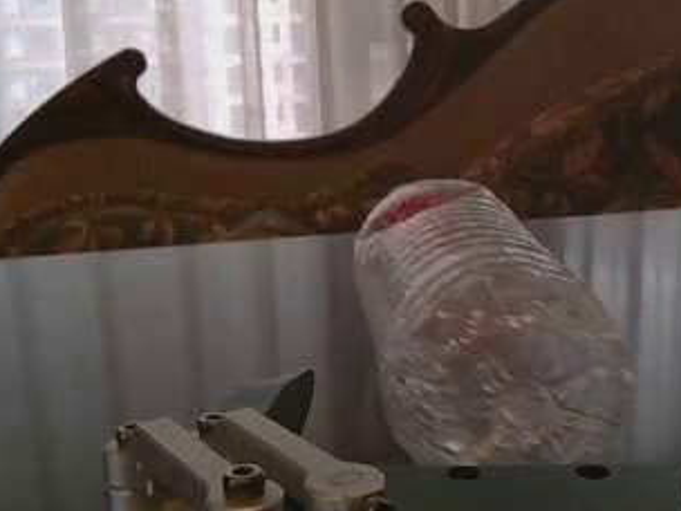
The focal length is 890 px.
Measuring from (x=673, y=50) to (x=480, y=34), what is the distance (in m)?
0.379

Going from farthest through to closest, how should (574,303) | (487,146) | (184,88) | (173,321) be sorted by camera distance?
(184,88) → (487,146) → (173,321) → (574,303)

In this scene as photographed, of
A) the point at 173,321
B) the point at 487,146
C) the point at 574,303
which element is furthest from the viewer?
the point at 487,146

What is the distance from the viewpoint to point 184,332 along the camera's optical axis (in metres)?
0.350

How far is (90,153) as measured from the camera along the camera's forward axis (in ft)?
5.434

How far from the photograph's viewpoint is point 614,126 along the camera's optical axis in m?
1.533

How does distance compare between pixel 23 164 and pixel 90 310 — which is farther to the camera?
pixel 23 164

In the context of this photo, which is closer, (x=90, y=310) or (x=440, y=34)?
(x=90, y=310)

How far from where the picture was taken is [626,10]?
170.7 cm

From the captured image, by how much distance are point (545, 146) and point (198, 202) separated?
2.009 feet

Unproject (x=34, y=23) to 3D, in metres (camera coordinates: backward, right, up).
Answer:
(-2.170, -0.719, 0.553)

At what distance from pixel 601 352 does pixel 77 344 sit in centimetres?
20.1

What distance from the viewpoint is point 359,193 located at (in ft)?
5.133

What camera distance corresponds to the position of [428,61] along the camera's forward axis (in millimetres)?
1739

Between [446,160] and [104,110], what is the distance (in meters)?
0.633

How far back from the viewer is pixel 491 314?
0.724 feet

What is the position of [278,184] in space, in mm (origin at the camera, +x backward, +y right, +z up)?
(-1619, -108, 129)

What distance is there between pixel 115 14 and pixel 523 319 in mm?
2137

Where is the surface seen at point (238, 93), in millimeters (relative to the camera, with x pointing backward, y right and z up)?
(-2267, -254, 413)

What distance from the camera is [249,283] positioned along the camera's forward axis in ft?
1.319

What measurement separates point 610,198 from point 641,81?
22.7cm

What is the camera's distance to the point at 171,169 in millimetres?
1656
